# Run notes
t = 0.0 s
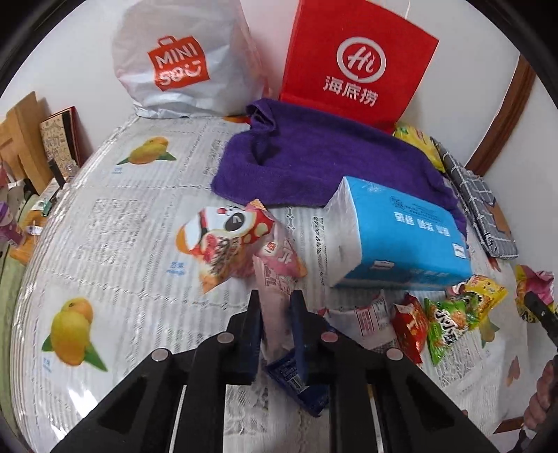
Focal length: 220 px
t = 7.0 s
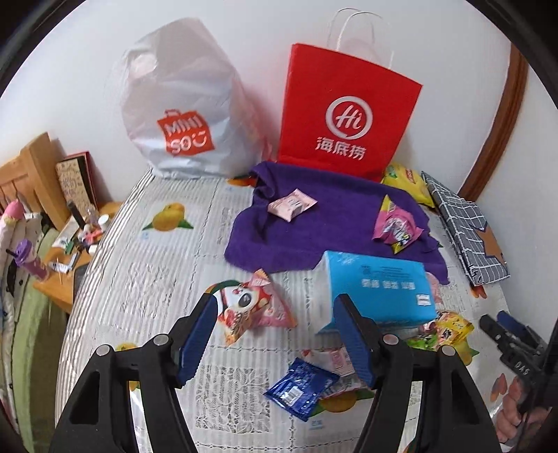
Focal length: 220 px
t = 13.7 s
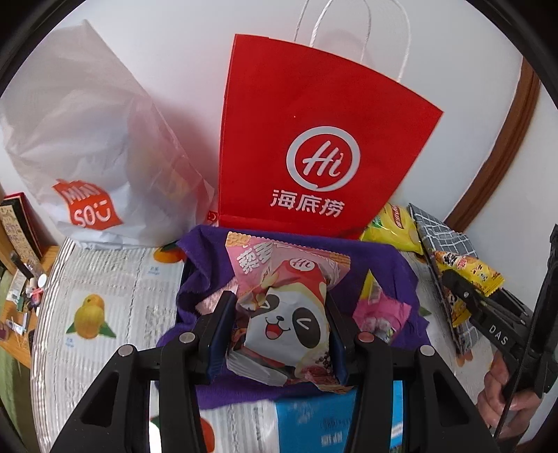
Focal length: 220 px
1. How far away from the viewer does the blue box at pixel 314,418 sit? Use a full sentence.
The blue box at pixel 314,418 sits 13.8 cm from the camera.
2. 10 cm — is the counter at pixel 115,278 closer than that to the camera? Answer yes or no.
No.
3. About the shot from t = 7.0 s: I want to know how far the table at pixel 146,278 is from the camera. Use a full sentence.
The table at pixel 146,278 has a depth from the camera of 24.8 cm.
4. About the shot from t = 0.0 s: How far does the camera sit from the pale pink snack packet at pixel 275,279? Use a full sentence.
The camera is separated from the pale pink snack packet at pixel 275,279 by 12.5 cm.
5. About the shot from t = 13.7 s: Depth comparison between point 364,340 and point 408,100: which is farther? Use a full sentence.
When point 364,340 and point 408,100 are compared by camera distance, the farther is point 408,100.
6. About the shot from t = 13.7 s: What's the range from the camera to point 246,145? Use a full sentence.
The camera depth at point 246,145 is 20.1 cm.
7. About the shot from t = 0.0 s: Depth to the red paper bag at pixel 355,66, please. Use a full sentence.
Looking through the camera, the red paper bag at pixel 355,66 is about 23.9 cm away.
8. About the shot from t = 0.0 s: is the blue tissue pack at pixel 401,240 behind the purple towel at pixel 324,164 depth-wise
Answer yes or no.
No.
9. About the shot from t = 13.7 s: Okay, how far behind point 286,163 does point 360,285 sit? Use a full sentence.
The camera's distance to point 360,285 is greater than its distance to point 286,163 by 8.6 cm.
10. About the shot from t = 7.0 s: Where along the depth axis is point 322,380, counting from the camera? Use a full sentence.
From the lens, point 322,380 is about 17.8 cm away.
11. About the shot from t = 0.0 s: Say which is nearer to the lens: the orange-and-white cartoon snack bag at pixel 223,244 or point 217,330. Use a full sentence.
Comparing the orange-and-white cartoon snack bag at pixel 223,244 with point 217,330, the nearer to the camera is the orange-and-white cartoon snack bag at pixel 223,244.
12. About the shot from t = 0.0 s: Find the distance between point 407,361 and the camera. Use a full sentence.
Along the camera's viewing axis, point 407,361 is 5.9 cm out.
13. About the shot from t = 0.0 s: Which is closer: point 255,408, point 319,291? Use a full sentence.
Of point 255,408 and point 319,291, the one in front from the camera's view is point 255,408.
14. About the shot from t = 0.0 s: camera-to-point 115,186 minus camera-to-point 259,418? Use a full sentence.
The distance from the camera to point 115,186 exceeds that to point 259,418 by 8.8 cm.
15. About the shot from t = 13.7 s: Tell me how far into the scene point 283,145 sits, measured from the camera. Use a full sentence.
Point 283,145 has a depth from the camera of 20.4 cm.
